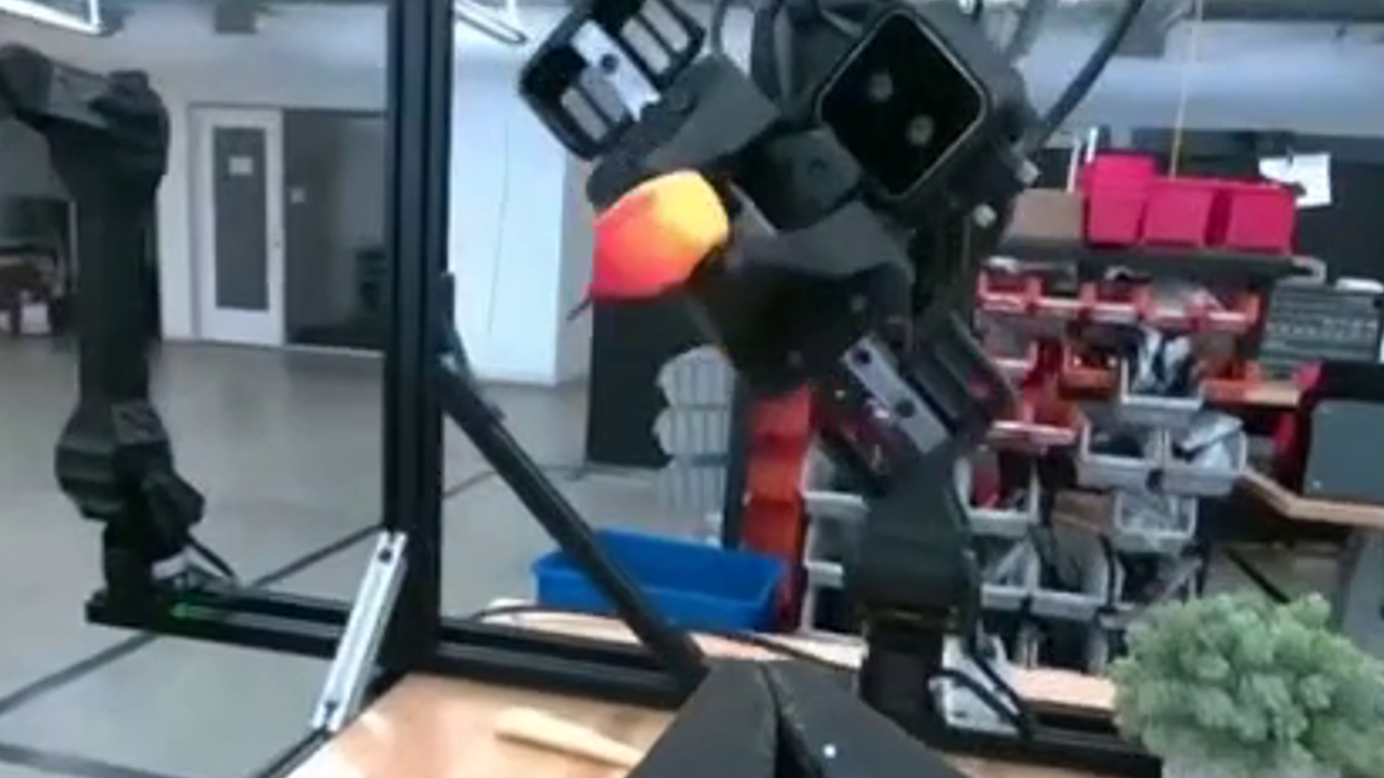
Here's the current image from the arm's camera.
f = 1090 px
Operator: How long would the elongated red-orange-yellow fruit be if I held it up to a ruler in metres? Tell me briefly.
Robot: It measures roughly 0.04 m.
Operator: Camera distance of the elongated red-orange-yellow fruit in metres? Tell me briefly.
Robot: 0.26 m.
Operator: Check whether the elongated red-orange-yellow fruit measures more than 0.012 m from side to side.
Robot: Yes
